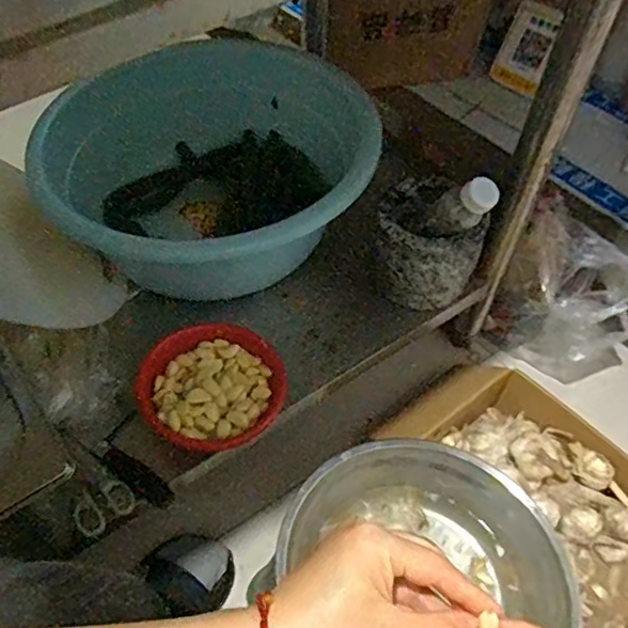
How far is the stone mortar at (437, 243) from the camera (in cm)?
81.0
